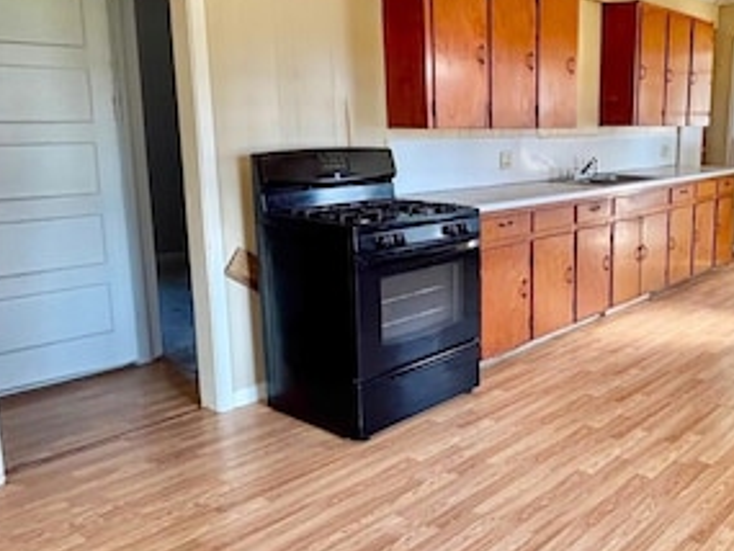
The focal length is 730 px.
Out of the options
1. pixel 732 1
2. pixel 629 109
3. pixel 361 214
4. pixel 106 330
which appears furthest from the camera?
pixel 732 1

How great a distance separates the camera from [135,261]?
4.50 meters

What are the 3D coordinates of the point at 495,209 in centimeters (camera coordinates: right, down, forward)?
(70, -35, 376)

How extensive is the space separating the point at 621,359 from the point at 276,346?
1884 millimetres

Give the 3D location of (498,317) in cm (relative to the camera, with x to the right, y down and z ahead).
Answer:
(74, 23, 393)

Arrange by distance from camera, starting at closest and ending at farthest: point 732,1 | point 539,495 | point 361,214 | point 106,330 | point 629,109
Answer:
point 539,495
point 361,214
point 106,330
point 629,109
point 732,1

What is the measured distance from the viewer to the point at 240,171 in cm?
358

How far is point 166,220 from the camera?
7.92 metres

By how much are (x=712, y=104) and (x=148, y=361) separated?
17.7 feet

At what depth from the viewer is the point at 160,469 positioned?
3179mm

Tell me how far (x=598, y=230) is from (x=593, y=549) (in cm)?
263

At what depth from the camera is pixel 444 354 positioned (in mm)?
3522

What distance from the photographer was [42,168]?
412 cm

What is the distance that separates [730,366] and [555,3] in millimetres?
2490

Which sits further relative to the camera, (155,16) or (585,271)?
(155,16)

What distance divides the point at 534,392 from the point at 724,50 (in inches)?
189

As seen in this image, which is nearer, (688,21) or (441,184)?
(441,184)

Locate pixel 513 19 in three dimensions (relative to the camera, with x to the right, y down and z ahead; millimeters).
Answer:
(886, -1518, 4178)

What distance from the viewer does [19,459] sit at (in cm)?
339

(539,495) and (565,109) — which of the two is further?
(565,109)

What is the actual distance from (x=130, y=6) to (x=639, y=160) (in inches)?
164

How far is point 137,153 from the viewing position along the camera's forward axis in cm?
440

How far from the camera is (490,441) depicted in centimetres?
313
